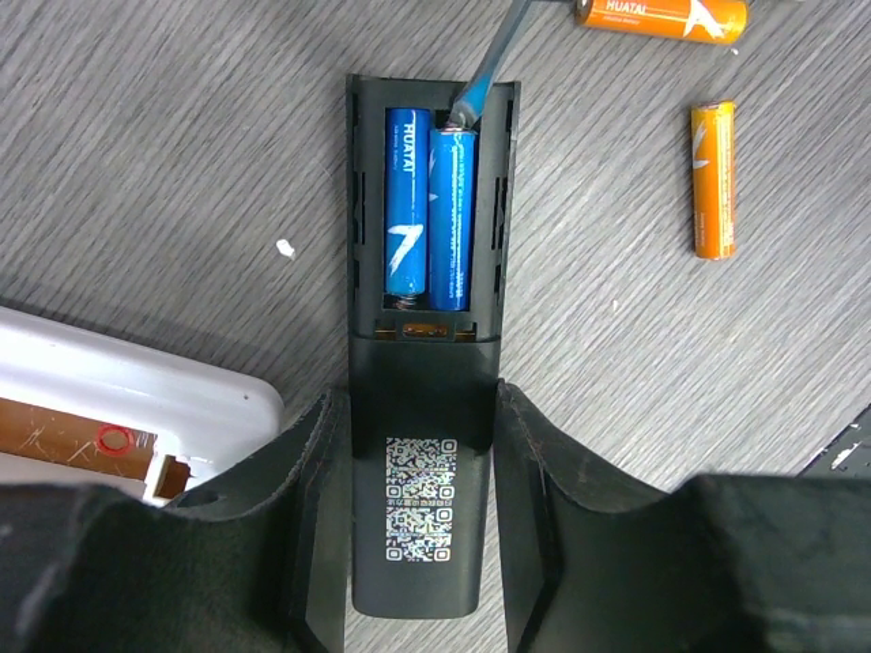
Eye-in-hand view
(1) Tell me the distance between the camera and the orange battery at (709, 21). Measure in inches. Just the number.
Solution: 5.2
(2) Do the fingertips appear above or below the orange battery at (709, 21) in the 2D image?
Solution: below
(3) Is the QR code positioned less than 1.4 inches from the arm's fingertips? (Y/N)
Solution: Y
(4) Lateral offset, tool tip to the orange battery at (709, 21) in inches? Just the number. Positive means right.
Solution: 2.9
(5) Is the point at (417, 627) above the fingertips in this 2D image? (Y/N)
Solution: N
